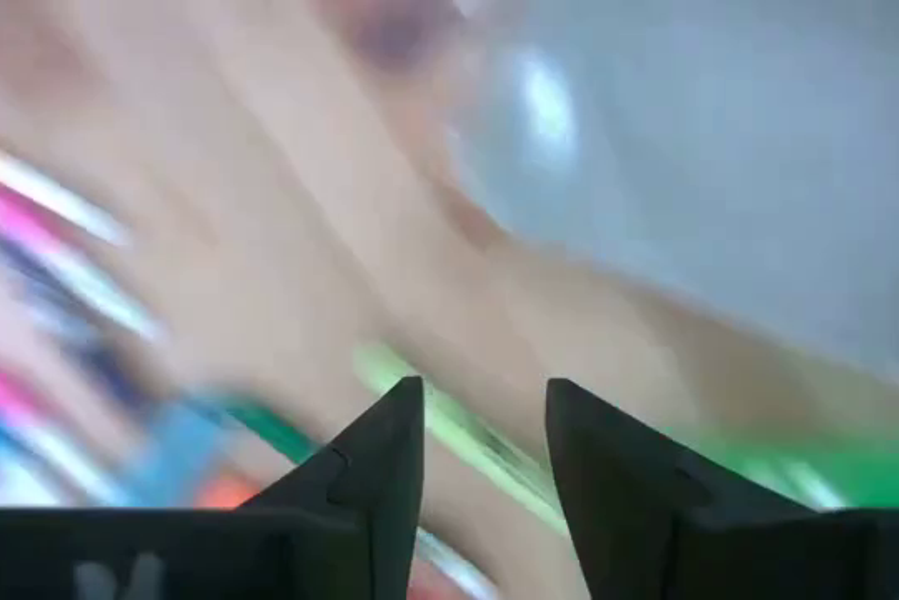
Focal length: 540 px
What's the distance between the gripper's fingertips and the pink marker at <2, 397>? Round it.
I estimate 0.24 meters.
